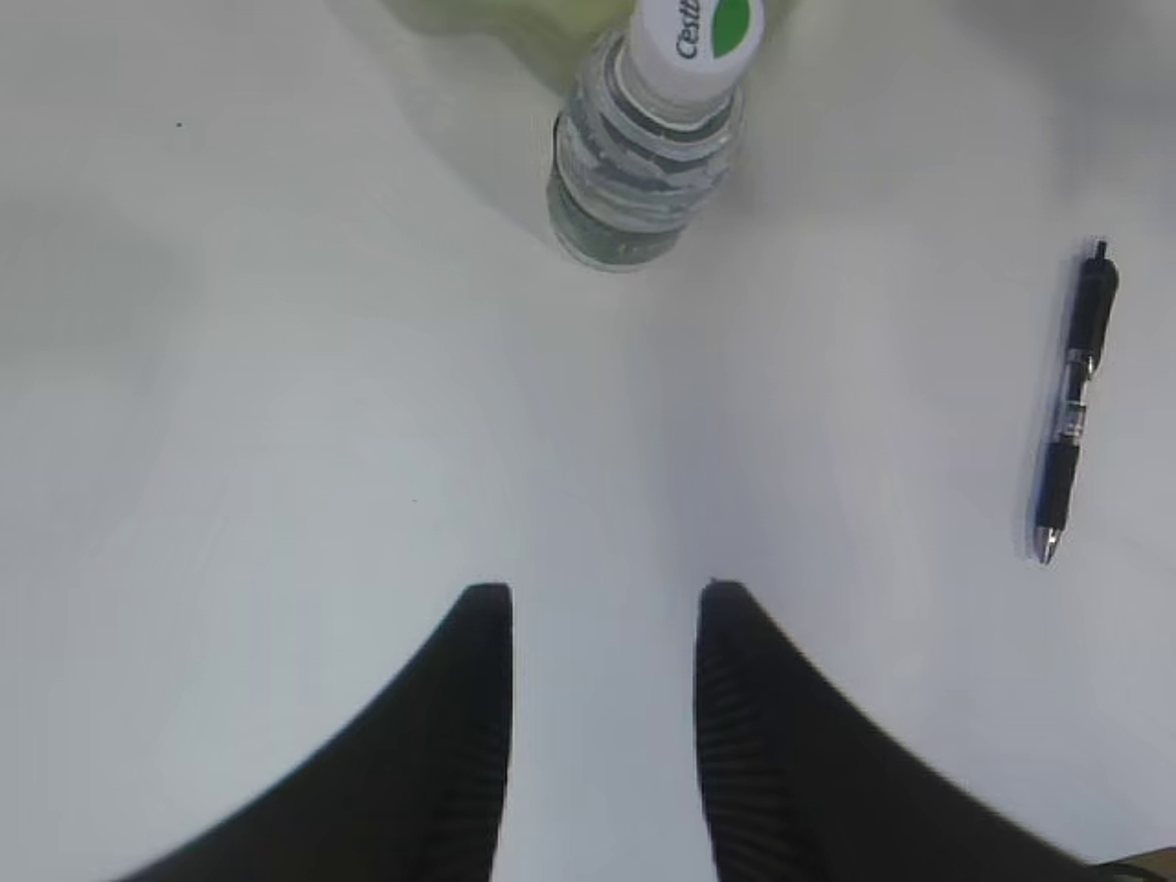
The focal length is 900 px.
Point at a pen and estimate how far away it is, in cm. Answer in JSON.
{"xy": [1096, 276], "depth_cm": 41.1}
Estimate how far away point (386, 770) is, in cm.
7.6
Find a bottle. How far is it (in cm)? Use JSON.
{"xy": [651, 118], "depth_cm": 25.3}
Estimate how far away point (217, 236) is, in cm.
38.4
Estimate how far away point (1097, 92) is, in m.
0.421
